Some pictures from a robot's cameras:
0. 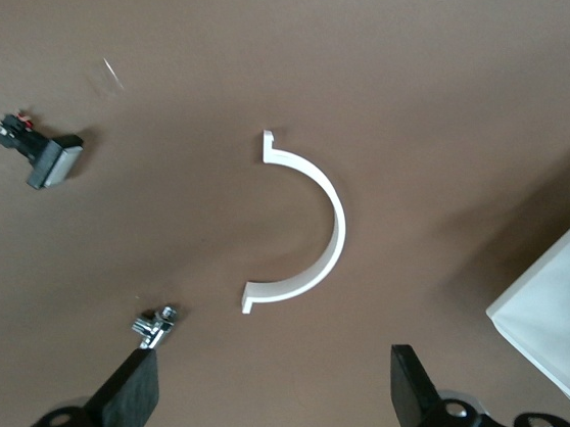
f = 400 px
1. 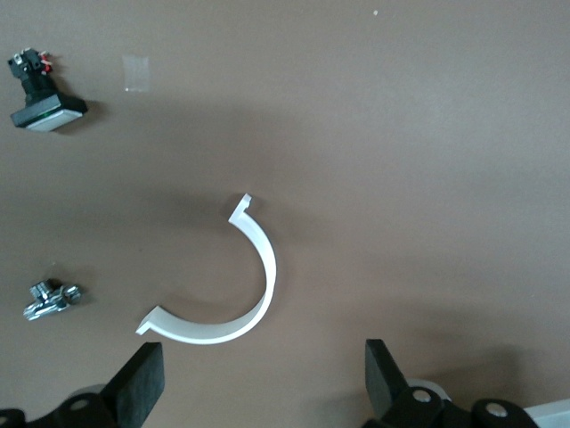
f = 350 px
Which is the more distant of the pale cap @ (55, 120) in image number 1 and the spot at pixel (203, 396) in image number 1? spot at pixel (203, 396) in image number 1
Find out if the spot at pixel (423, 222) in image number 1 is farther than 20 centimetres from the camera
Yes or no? Yes
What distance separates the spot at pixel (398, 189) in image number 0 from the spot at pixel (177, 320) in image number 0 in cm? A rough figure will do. 28
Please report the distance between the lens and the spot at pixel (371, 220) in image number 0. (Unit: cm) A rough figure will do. 41
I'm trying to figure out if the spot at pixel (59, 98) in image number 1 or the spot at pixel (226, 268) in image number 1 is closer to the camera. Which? spot at pixel (59, 98) in image number 1
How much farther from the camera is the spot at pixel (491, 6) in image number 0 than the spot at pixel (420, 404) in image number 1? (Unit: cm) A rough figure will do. 24
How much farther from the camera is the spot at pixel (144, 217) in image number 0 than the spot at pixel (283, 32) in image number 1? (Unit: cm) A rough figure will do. 11
